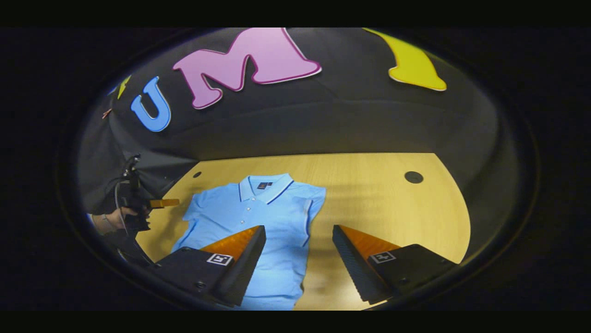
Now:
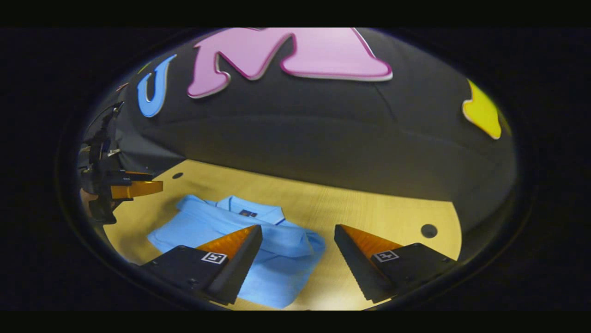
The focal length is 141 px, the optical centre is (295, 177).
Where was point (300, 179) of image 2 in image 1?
[295, 153]
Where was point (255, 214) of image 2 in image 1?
[267, 184]
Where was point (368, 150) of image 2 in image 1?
[334, 120]
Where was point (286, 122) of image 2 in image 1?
[273, 114]
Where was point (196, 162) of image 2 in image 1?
[209, 161]
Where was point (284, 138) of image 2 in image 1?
[274, 126]
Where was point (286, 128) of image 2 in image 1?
[274, 118]
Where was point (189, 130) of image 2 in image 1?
[196, 137]
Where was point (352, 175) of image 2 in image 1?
[331, 141]
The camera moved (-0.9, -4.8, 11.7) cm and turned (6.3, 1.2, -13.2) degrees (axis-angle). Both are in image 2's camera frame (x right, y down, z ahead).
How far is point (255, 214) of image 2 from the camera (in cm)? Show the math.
Same point in image 1: (267, 184)
Lens distortion: too large to triangulate
Depth by eye ≈ 29.8 cm
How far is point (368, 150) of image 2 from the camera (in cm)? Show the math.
Same point in image 1: (334, 120)
Lens distortion: too large to triangulate
Depth by eye ≈ 24.1 cm
